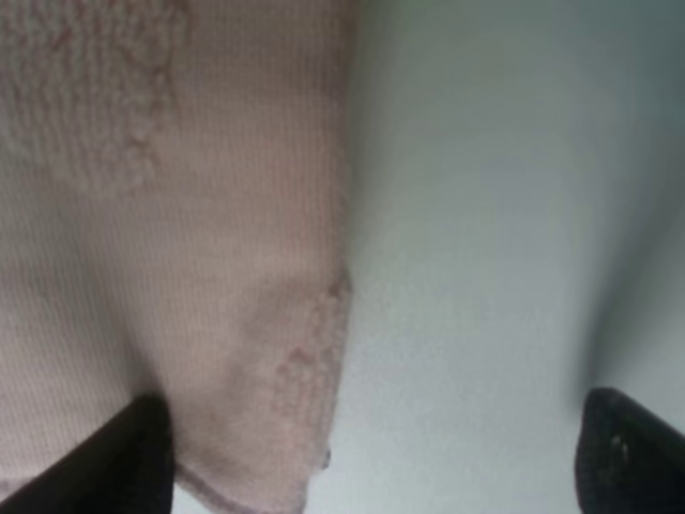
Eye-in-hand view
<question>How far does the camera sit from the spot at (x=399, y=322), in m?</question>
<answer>0.110 meters</answer>
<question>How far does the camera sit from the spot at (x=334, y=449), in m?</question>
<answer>0.120 meters</answer>
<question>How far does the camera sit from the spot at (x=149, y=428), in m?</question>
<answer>0.110 meters</answer>
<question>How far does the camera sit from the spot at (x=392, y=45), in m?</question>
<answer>0.092 meters</answer>
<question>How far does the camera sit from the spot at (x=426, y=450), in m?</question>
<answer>0.122 meters</answer>
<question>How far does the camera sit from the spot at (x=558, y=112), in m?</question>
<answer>0.097 meters</answer>
